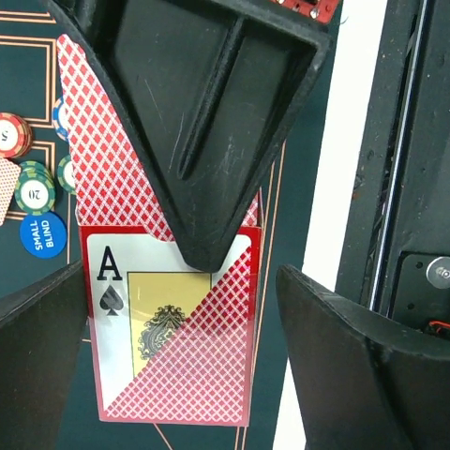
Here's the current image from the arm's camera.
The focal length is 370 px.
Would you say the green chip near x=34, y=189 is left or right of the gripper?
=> left
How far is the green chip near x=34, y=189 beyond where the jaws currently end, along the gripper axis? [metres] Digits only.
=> 0.163
